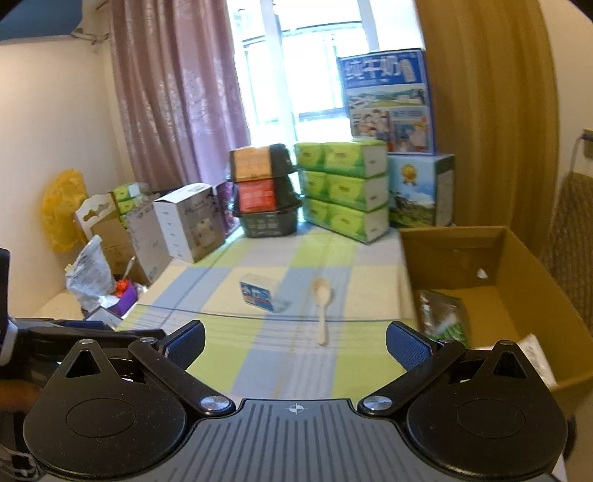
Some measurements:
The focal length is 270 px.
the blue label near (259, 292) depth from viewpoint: 508 millimetres.
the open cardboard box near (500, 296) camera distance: 420 millimetres.
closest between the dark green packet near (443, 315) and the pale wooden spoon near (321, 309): The dark green packet.
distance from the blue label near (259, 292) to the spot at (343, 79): 572 millimetres.
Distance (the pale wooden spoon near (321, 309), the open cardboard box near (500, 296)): 351 millimetres.
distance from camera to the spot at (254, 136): 1569 millimetres.
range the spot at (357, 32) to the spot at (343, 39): 122 millimetres.
